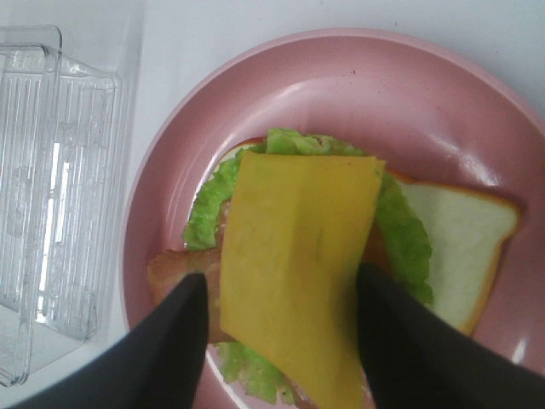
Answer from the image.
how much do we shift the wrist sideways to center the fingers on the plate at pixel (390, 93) Roughly 5 cm right.
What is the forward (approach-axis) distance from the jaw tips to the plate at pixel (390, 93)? 8 cm along the approach axis.
